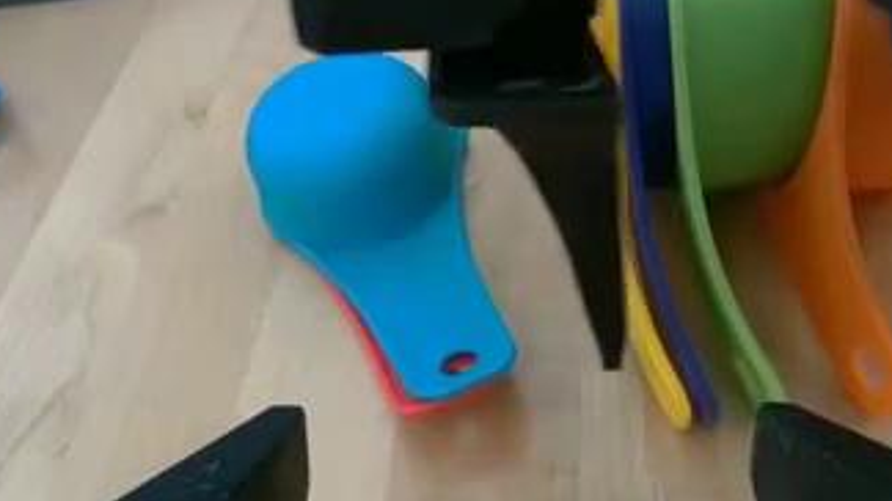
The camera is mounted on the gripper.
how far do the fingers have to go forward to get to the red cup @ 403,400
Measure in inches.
~4.2 inches

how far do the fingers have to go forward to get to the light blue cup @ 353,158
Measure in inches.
~6.0 inches

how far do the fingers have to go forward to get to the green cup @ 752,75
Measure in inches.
~4.2 inches

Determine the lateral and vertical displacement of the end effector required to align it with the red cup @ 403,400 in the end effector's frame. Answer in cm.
Left 2.4 centimetres, down 4.5 centimetres

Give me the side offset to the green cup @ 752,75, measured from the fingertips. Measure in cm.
Right 5.5 centimetres

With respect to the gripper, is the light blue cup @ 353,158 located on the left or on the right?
Left

